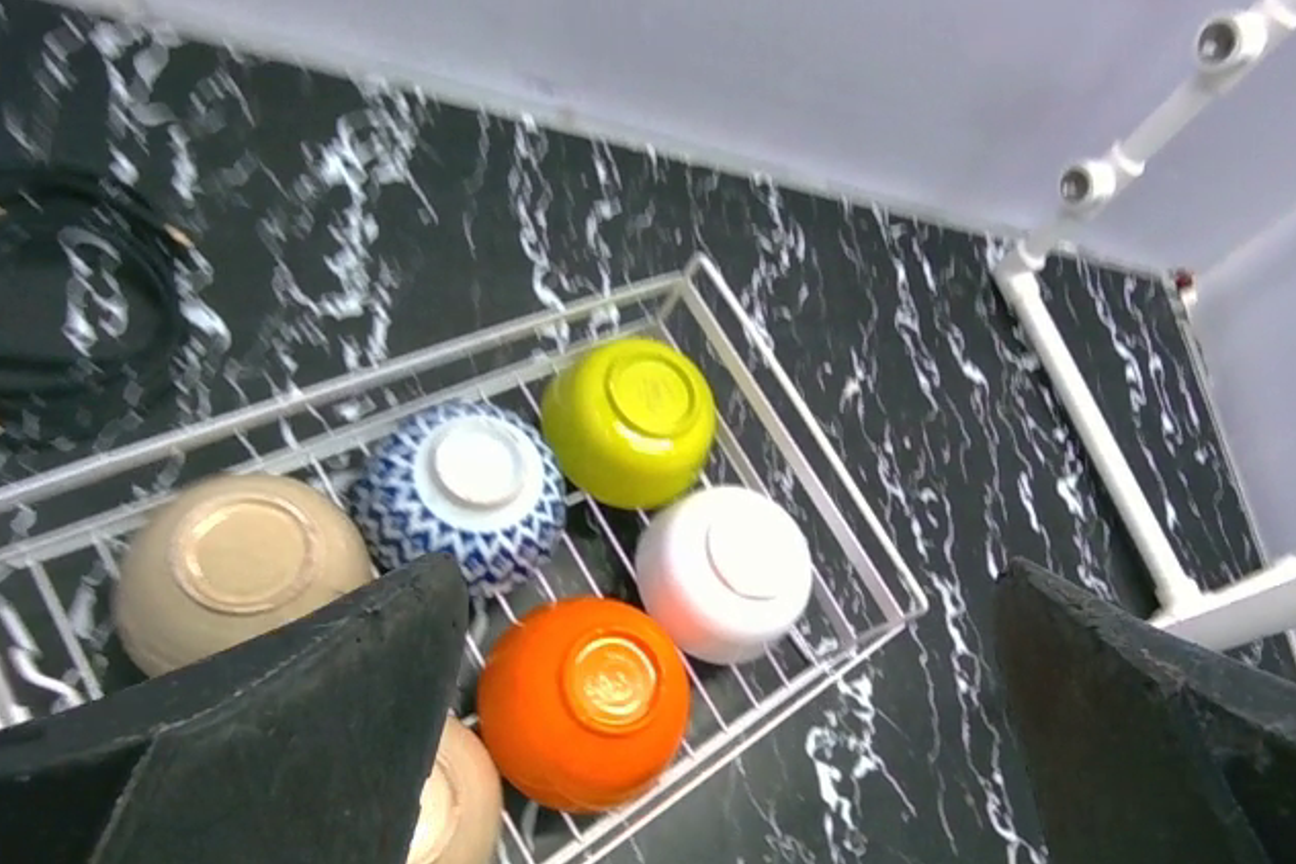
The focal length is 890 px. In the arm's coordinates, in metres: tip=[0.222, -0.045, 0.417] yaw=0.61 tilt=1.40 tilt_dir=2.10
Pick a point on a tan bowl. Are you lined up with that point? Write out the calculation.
Tan bowl: at (246, 555)
Spot straight below the gripper: (410, 824)
Offset right in the picture ~ -0.100 m
Offset up in the picture ~ 0.096 m
Picture right, in the arm's axes = (cos(yaw), sin(yaw)) = (cos(0.61), sin(0.61)) = (0.820, 0.573)
Picture up, in the arm's axes = (-sin(yaw), cos(yaw)) = (-0.573, 0.820)
Move = offset right * picture right + offset up * picture up = -0.100 * (0.820, 0.573) + 0.096 * (-0.573, 0.820) = (-0.137, 0.021) m
Target = tip + move = (0.222, -0.045) + (-0.137, 0.021) = (0.085, -0.024) m
Distance to move = sqrt((-0.137)**2 + 0.021**2) = 0.139 m
Lined up (within 0.02 m)? 0.139 >= 0.02, so no
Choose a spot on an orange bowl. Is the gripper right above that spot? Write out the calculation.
Orange bowl: at (584, 684)
Spot straight below the gripper: (410, 824)
Offset right in the picture ~ 0.060 m
Offset up in the picture ~ 0.058 m
Picture right, in the arm's axes = (cos(yaw), sin(yaw)) = (cos(0.61), sin(0.61)) = (0.820, 0.573)
Picture up, in the arm's axes = (-sin(yaw), cos(yaw)) = (-0.573, 0.820)
Move = offset right * picture right + offset up * picture up = 0.060 * (0.820, 0.573) + 0.058 * (-0.573, 0.820) = (0.016, 0.082) m
Target = tip + move = (0.222, -0.045) + (0.016, 0.082) = (0.238, 0.037) m
Distance to move = sqrt(0.016**2 + 0.082**2) = 0.084 m
Lined up (within 0.02 m)? 0.084 >= 0.02, so no
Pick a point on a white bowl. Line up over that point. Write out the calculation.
White bowl: at (721, 555)
Spot straight below the gripper: (410, 824)
Offset right in the picture ~ 0.134 m
Offset up in the picture ~ 0.141 m
Picture right, in the arm's axes = (cos(yaw), sin(yaw)) = (cos(0.61), sin(0.61)) = (0.820, 0.573)
Picture up, in the arm's axes = (-sin(yaw), cos(yaw)) = (-0.573, 0.820)
Move = offset right * picture right + offset up * picture up = 0.134 * (0.820, 0.573) + 0.141 * (-0.573, 0.820) = (0.029, 0.192) m
Target = tip + move = (0.222, -0.045) + (0.029, 0.192) = (0.251, 0.147) m
Distance to move = sqrt(0.029**2 + 0.192**2) = 0.194 m
Lined up before the move (within 0.02 m)? 0.194 >= 0.02, so no
